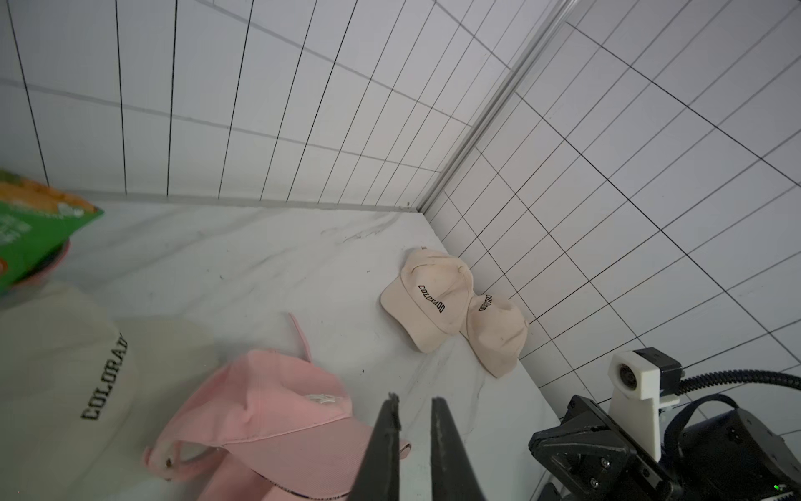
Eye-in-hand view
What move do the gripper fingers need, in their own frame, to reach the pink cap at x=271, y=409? 14.6 centimeters left, 18.1 centimeters down and 12.8 centimeters forward
